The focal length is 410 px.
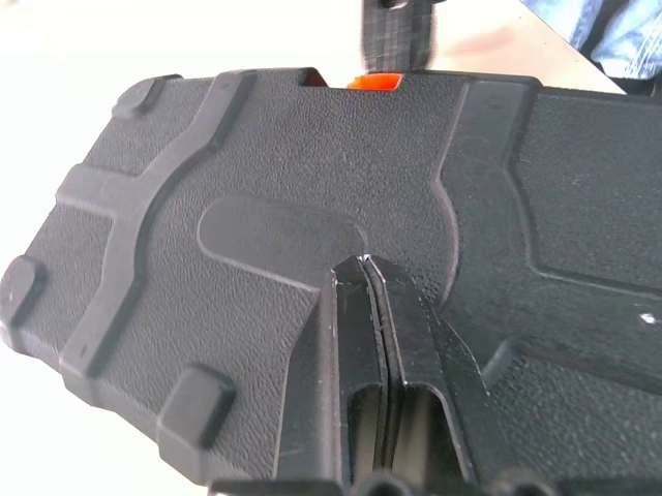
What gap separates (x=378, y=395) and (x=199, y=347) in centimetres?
8.7

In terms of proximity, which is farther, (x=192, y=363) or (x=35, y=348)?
(x=35, y=348)

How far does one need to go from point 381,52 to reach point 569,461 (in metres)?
0.132

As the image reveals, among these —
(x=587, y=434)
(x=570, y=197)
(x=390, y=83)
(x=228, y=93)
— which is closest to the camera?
(x=587, y=434)

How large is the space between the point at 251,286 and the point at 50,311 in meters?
0.087

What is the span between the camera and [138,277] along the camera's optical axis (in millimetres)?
154

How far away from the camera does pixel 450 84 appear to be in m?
0.139

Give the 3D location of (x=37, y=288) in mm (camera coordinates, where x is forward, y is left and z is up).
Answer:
(158, 114, -15)

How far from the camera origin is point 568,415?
0.286ft

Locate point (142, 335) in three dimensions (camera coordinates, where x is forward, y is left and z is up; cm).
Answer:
(14.4, 6.7, -3.0)

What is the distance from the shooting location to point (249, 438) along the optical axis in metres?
0.113

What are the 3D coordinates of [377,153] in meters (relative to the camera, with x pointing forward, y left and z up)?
(0.135, -0.015, 0.032)

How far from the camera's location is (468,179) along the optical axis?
121 mm

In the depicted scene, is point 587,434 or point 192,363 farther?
point 192,363

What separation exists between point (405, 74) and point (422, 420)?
4.81 inches

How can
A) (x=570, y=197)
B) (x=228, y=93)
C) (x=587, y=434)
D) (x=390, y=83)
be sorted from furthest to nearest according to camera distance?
1. (x=228, y=93)
2. (x=390, y=83)
3. (x=570, y=197)
4. (x=587, y=434)

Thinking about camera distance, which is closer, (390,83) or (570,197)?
(570,197)

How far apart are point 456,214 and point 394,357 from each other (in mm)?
64

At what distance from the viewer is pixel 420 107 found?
137mm

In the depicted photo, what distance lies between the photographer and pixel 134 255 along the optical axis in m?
0.159

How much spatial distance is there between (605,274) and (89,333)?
0.166m

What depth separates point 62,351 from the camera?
0.152m

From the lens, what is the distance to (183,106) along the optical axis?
0.610 ft
